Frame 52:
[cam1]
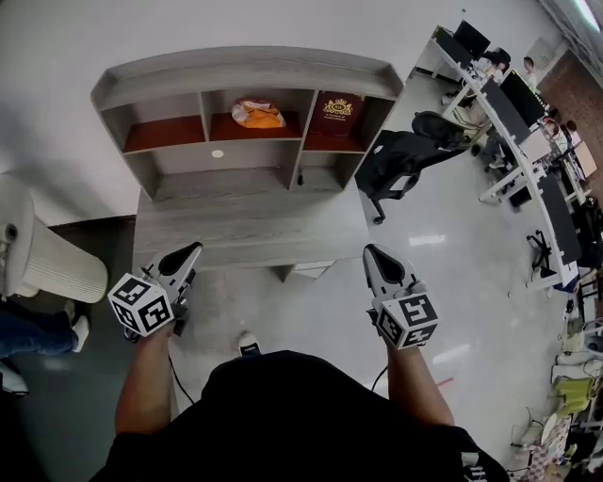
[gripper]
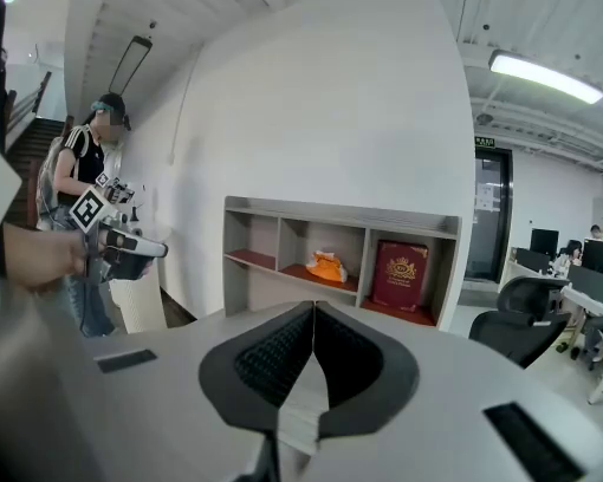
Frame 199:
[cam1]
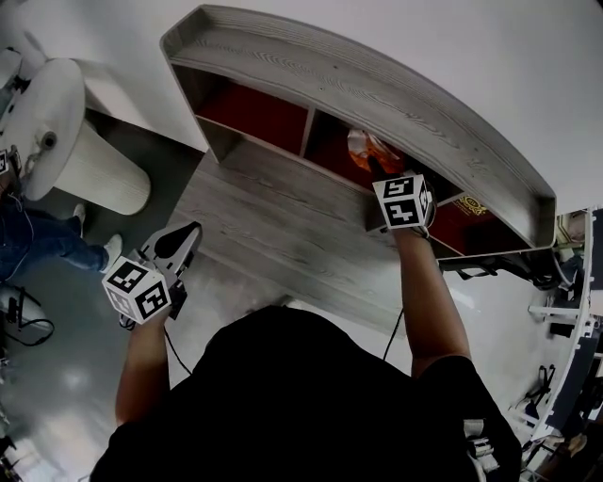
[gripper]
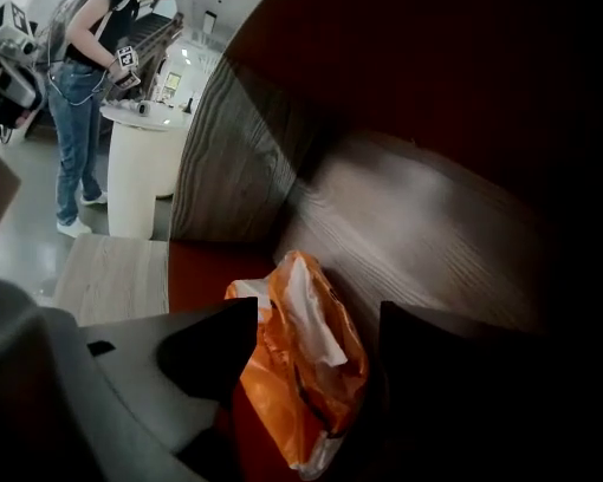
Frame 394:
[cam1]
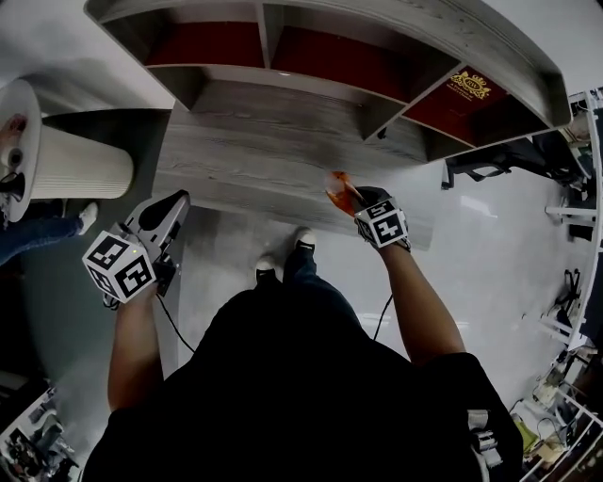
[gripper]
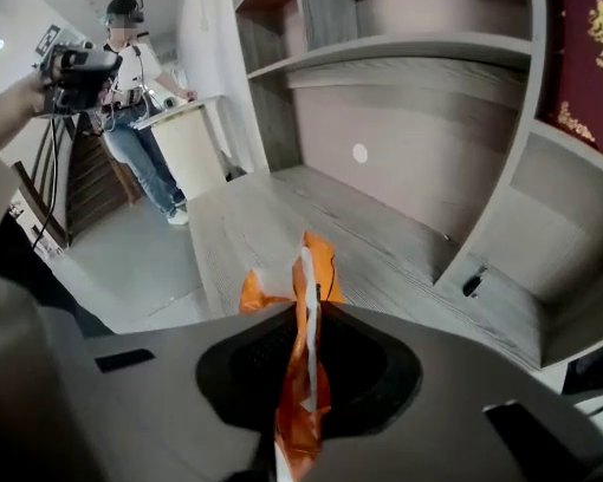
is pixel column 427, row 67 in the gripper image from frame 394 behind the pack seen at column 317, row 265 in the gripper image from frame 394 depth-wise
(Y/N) Y
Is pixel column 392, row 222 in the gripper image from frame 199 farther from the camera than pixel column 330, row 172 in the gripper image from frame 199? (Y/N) N
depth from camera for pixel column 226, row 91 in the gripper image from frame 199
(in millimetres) Approx. 125 millimetres
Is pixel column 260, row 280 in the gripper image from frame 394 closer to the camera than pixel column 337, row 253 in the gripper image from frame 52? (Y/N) Y
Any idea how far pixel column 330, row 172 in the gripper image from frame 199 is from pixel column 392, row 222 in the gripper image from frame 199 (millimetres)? Approx. 91 millimetres
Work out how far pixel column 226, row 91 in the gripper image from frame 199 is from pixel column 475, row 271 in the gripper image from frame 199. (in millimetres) Approx. 243 millimetres
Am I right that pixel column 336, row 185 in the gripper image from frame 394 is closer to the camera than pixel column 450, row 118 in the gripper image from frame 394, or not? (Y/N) N
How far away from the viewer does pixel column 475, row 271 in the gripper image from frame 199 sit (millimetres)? Approx. 83 millimetres
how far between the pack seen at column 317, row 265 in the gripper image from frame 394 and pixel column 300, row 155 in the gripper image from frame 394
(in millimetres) Approx. 629 millimetres
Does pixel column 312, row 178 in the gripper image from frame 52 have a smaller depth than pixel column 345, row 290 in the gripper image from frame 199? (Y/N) N
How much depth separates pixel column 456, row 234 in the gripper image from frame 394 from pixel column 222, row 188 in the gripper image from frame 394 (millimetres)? Approx. 320 millimetres
